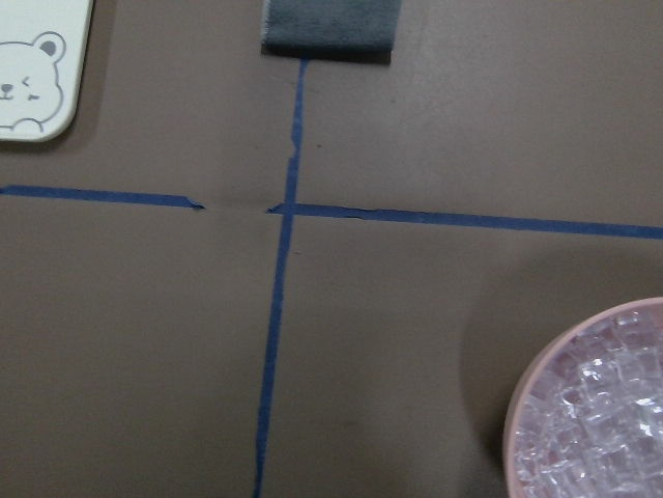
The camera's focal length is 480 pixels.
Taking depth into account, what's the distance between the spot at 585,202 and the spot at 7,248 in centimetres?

49.9

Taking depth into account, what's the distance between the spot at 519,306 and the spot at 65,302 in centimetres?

38.3

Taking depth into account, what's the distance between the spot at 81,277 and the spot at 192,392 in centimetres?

14.0

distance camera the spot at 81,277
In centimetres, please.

41.5

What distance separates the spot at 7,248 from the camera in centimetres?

42.4

